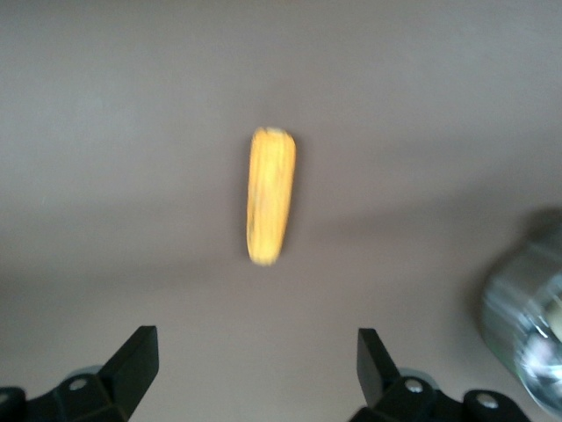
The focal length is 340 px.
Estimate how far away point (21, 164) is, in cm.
41.5
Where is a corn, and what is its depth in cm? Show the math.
Pixel: (270, 195)
Edges: (265, 265), (274, 129)
Size in the image = sqrt((274 - 265)^2 + (265 - 129)^2) = 136 px
Actual size: about 16.1 cm
Depth = focal length * actual size / size in the image = 340 * 16.1 / 136 = 40.3 cm
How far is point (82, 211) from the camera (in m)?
0.431
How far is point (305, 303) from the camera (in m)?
0.467
